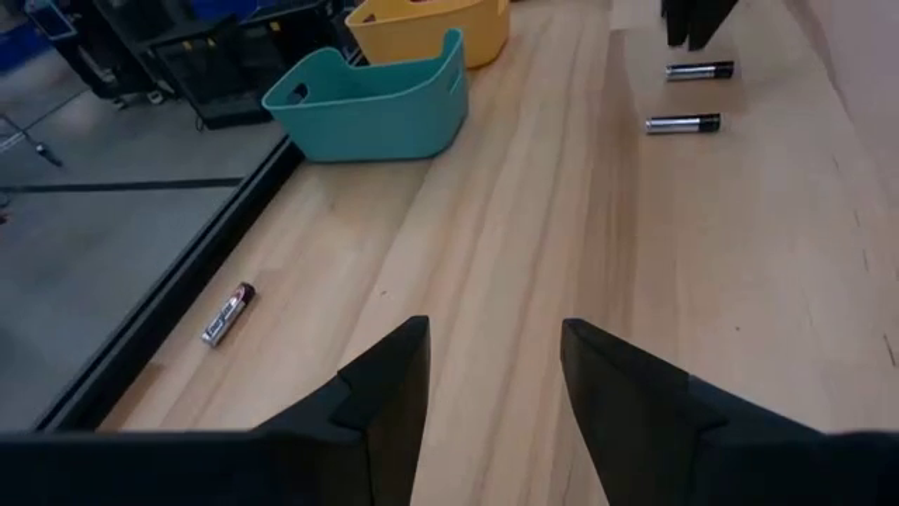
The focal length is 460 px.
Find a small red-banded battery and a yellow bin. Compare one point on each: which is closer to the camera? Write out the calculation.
Small red-banded battery: at (245, 293), depth ≈ 28.6 cm
Yellow bin: at (398, 27), depth ≈ 41.2 cm
Compare the depths: 28.6 < 41.2
Answer: small red-banded battery
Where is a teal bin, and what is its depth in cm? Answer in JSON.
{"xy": [379, 111], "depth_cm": 31.5}
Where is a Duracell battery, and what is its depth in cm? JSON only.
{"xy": [700, 124], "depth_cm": 28.6}
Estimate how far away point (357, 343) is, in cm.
24.5
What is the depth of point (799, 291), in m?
0.198
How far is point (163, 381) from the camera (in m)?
0.263
